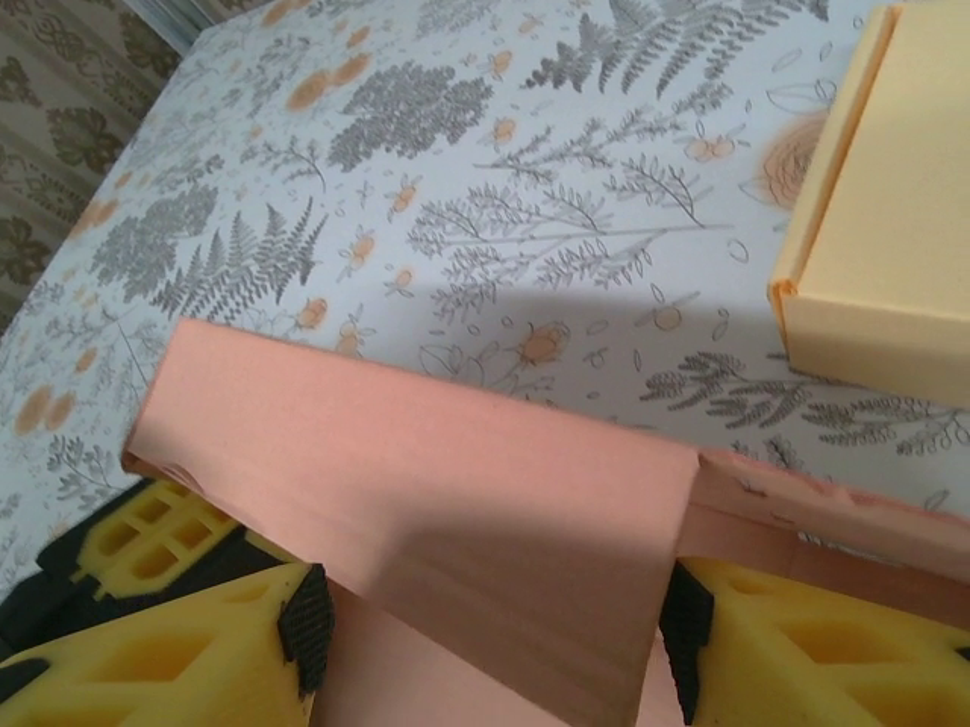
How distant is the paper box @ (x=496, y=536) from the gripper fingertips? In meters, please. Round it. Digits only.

0.01

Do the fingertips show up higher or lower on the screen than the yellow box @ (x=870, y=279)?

lower

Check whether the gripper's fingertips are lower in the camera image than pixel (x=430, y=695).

no

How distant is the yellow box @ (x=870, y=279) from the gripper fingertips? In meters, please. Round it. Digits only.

0.11

